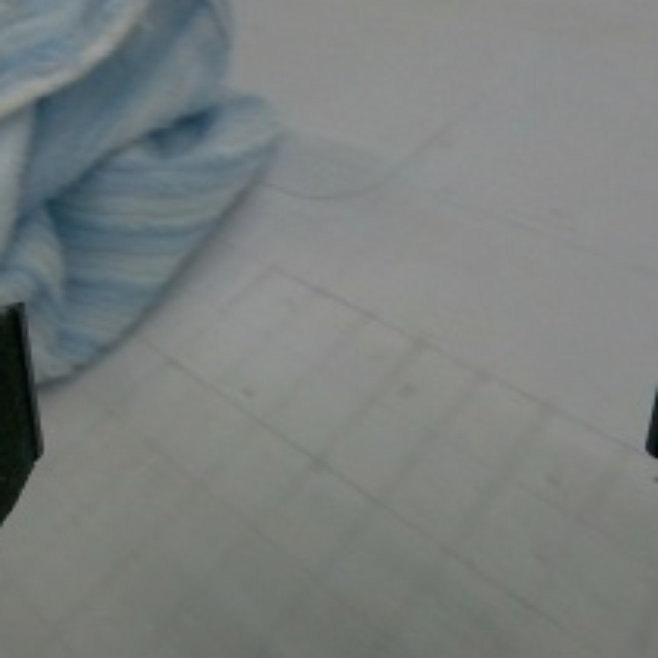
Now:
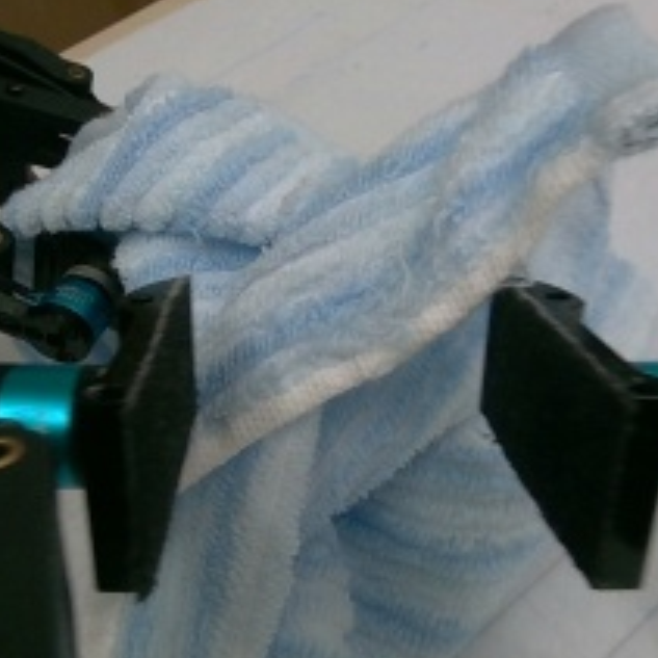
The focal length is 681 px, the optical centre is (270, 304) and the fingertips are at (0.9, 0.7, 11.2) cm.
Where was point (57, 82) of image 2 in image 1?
out of view
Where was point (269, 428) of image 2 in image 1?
[1, 116]
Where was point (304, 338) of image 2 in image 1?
[19, 65]
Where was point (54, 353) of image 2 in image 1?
out of view
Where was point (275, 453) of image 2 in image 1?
[6, 134]
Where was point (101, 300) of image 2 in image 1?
out of view
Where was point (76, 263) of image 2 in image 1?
out of view
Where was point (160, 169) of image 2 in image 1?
out of view
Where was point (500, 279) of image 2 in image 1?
[131, 25]
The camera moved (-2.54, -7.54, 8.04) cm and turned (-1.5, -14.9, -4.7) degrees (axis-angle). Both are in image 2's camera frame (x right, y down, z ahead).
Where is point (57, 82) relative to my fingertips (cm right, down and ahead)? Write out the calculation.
Match in image 1: out of view, so can't triangulate
Depth by eye ≈ 18.8 cm
Right of the camera = (x − centre x) × depth / focal length = (57 − 270) × 18.8 / 681 = -5.9 cm
Down from the camera = (y − centre y) × depth / focal length = (82 − 304) × 18.8 / 681 = -6.1 cm
Offset = (right, down, depth) − fingertips = (-5.9, -6.1, 18.8) − (0.9, 0.7, 11.2) = (-6.8, -6.8, 7.6) cm
If I closed now, would that point be between the fingertips? no
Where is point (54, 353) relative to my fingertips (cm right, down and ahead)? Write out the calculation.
Match in image 1: out of view, so can't triangulate
Depth by eye ≈ 15.2 cm
Right of the camera = (x − centre x) × depth / focal length = (54 − 270) × 15.2 / 681 = -4.8 cm
Down from the camera = (y − centre y) × depth / focal length = (353 − 304) × 15.2 / 681 = 1.1 cm
Offset = (right, down, depth) − fingertips = (-4.8, 1.1, 15.2) − (0.9, 0.7, 11.2) = (-5.7, 0.4, 4.0) cm
If I closed now, would that point be between the fingertips? no
